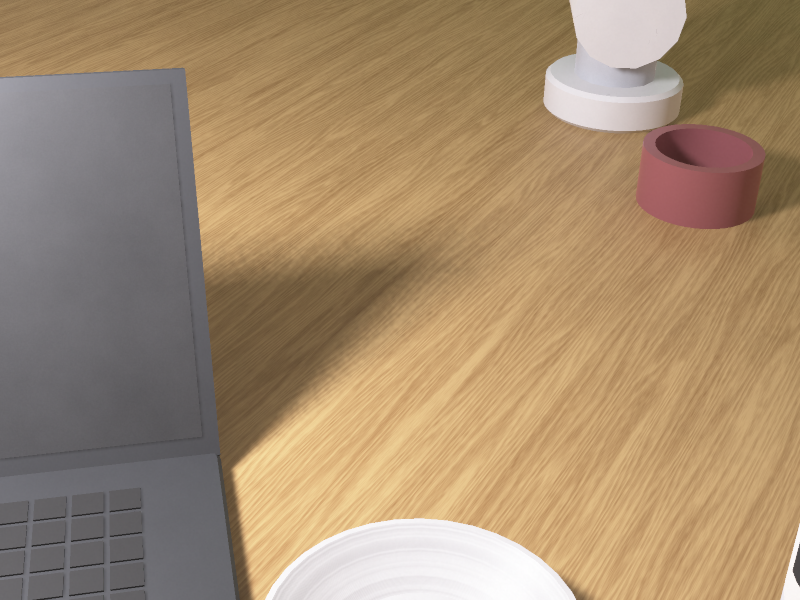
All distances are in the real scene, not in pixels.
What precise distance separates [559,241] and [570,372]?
0.176m

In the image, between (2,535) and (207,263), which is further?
(207,263)

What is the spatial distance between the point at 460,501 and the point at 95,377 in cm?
21.0

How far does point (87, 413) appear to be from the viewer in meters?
0.650

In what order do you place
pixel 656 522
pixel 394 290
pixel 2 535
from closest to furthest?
pixel 2 535 < pixel 656 522 < pixel 394 290

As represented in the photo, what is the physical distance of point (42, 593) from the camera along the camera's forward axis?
567 mm

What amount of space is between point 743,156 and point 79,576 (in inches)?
24.80

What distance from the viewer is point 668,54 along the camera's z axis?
1.276 m

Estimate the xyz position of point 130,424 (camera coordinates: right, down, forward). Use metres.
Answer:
(-0.147, 0.068, 0.654)

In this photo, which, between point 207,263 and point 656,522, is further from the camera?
point 207,263

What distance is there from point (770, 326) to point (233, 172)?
451 mm

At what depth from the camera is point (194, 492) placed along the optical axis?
0.634 m

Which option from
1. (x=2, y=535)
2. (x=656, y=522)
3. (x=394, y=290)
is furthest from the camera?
(x=394, y=290)

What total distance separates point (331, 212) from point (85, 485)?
0.366 metres

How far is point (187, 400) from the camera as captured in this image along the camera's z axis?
2.166 ft

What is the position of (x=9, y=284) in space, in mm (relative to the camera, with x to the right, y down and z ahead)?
(-210, -8, 645)

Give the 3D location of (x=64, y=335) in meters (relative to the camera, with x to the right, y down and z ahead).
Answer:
(-0.182, 0.019, 0.650)

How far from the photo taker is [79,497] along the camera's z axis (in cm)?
62.7

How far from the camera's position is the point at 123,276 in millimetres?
657

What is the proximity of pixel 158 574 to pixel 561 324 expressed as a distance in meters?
0.341

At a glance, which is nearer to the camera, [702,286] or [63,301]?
[63,301]

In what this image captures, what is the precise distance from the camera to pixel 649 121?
108.6 centimetres

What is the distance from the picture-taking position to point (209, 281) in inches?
33.30
